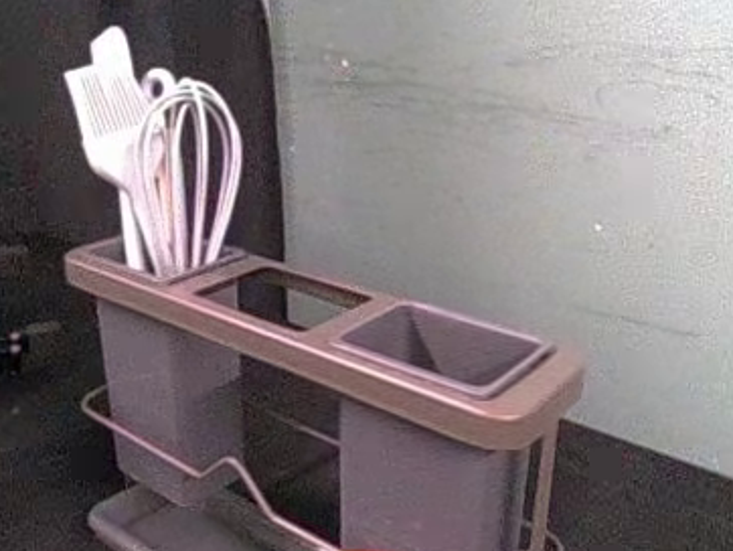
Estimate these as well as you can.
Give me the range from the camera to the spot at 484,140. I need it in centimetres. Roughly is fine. 85
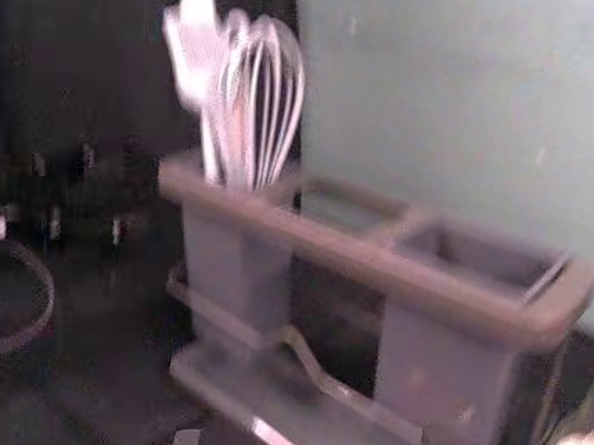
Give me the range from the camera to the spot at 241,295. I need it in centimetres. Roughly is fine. 33
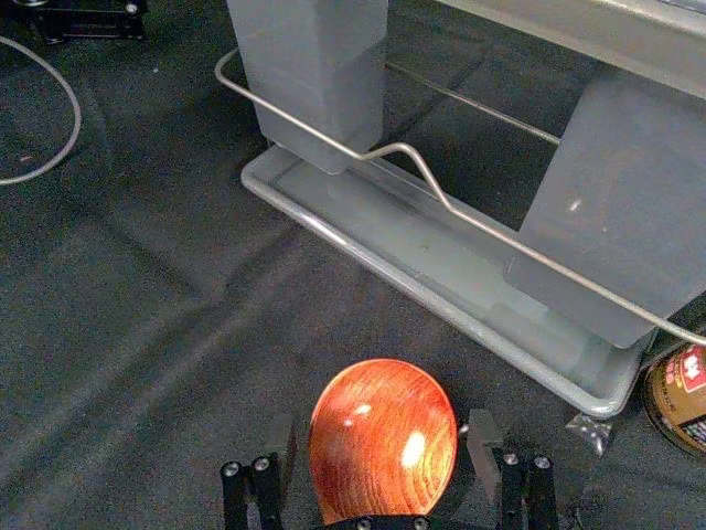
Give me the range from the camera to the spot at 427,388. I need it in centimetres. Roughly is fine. 18
